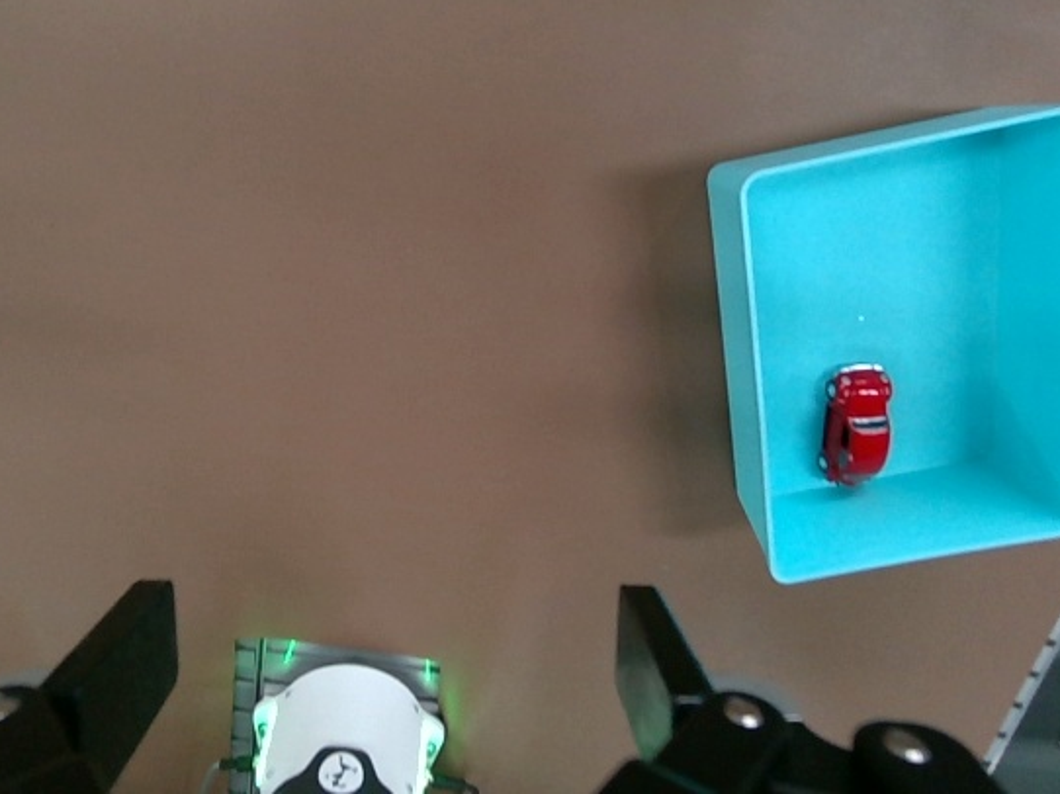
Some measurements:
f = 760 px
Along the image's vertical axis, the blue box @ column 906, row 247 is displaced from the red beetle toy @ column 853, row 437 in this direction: up.
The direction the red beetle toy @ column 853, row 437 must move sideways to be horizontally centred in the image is left.
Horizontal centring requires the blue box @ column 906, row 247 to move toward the left.
